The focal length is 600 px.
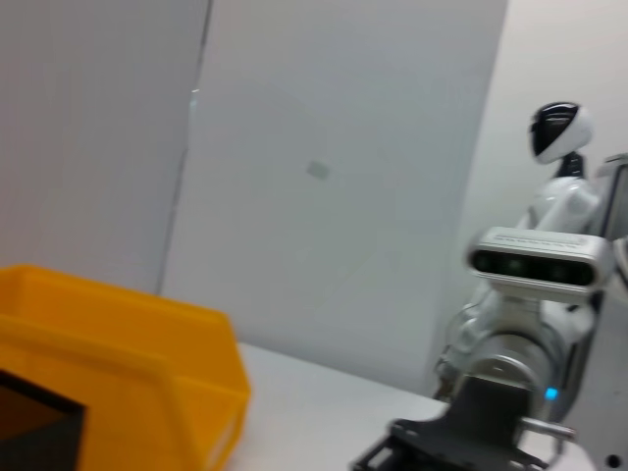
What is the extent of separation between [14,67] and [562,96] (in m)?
2.308

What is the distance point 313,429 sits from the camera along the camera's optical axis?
1.976 ft

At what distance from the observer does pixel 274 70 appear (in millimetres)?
847

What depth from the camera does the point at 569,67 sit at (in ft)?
7.863

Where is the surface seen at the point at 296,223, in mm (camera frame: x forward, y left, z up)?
(857, 15, 22)

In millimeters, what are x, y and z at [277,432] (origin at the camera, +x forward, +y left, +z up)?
(579, 29, -187)

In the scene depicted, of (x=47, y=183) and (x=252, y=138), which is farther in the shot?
(x=252, y=138)

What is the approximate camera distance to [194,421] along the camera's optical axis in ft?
1.605

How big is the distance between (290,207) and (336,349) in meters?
0.215

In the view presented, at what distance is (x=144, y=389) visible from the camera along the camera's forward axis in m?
0.370

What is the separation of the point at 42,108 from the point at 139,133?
0.186m

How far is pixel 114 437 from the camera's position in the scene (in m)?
0.378

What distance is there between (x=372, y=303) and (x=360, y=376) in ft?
0.349

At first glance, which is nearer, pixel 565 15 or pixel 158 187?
pixel 158 187

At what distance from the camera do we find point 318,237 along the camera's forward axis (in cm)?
85.2

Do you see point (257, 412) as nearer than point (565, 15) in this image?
Yes

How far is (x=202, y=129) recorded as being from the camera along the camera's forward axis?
87.4cm
